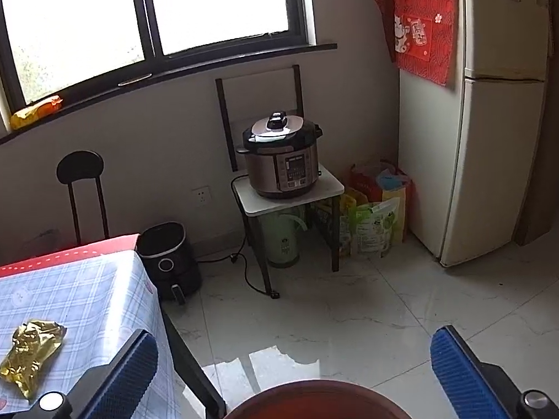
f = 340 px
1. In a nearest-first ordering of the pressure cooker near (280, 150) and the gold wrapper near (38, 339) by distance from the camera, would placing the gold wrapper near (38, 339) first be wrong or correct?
correct
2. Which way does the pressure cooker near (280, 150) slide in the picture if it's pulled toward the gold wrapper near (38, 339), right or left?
left
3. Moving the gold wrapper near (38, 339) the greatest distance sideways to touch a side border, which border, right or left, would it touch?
right
